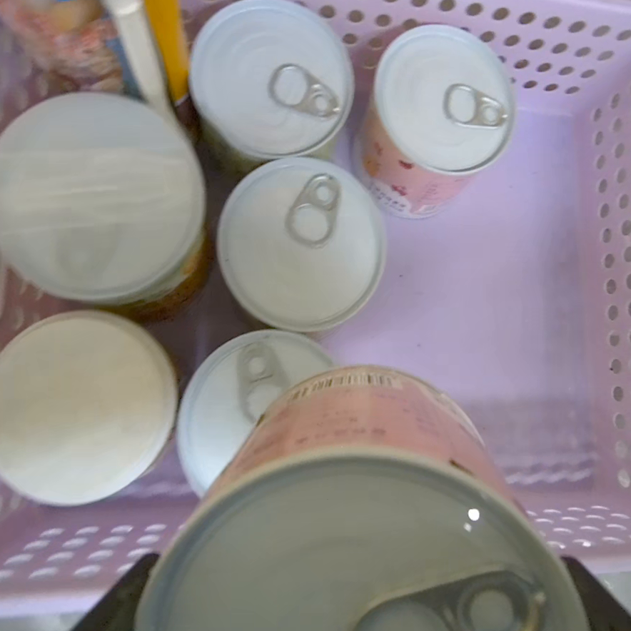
Of the pink-labelled can seen at 442,105 and the lilac basket seen at 547,302, which lies nearer to the camera? Answer: pink-labelled can
How far apart are the lilac basket seen at 547,302 and the pink-labelled can seen at 442,105 in real space, point to point in centimeters? Answer: 13.5
How wide is the pink-labelled can seen at 442,105 from the gripper's point of view in centimeters? Answer: 7.3
